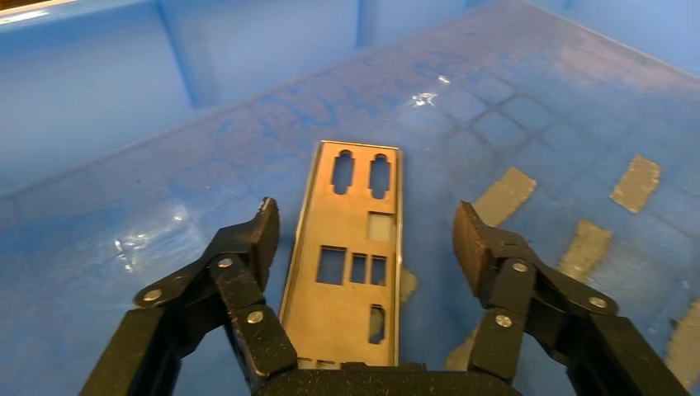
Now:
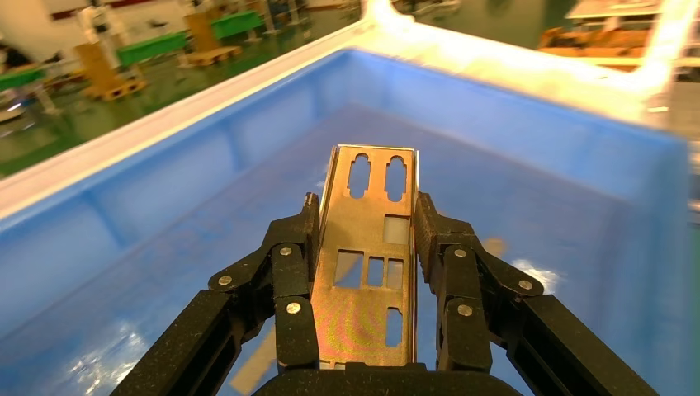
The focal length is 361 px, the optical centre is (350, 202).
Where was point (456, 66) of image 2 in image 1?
out of view
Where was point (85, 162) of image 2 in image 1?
out of view
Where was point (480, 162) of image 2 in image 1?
out of view
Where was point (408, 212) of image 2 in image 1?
moved
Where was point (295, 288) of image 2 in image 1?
on the gripper
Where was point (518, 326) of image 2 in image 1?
on the gripper
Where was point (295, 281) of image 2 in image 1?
on the gripper
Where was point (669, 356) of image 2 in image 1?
out of view
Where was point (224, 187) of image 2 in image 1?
[333, 64]
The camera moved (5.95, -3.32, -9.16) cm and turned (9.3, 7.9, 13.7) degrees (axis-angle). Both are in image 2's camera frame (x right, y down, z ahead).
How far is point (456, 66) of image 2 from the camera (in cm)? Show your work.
Match in image 1: out of view, so can't triangulate
Depth by eye ≈ 59.7 cm
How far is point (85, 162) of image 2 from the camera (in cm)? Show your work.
Match in image 1: out of view, so can't triangulate
Depth by eye ≈ 36.9 cm
